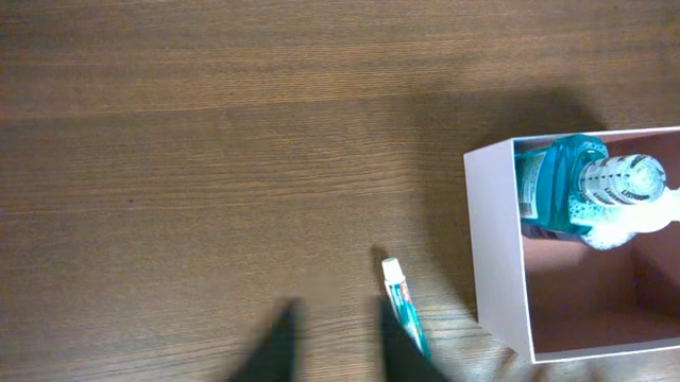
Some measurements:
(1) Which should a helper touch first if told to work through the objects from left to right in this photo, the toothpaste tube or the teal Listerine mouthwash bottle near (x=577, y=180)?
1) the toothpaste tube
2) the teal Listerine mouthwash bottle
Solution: 1
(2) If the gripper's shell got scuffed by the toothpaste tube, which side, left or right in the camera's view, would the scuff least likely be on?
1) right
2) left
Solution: 2
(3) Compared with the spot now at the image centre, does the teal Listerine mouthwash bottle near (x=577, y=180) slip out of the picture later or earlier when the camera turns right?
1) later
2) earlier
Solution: 1
